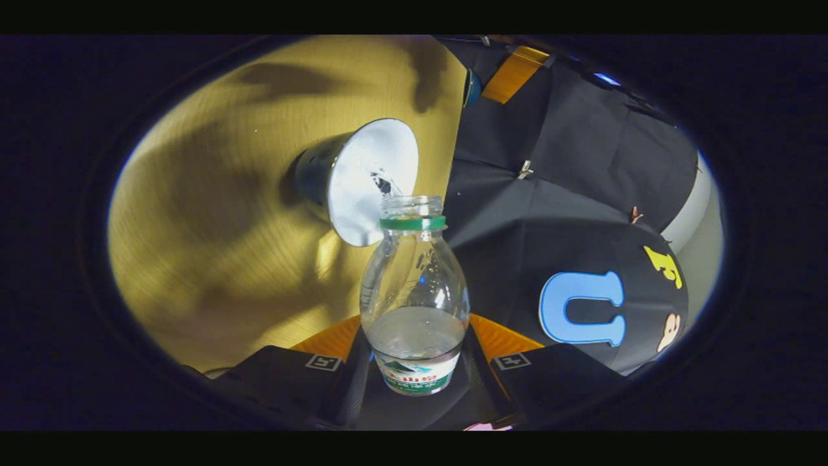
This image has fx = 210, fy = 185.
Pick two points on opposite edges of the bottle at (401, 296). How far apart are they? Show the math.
Real size ≈ 5.7 cm
Edge pixels: (360, 296), (467, 296)
Size in pixels = 467 - 360 = 107 px
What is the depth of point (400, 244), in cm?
9.8
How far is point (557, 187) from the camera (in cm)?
51.0
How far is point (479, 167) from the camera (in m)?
0.647
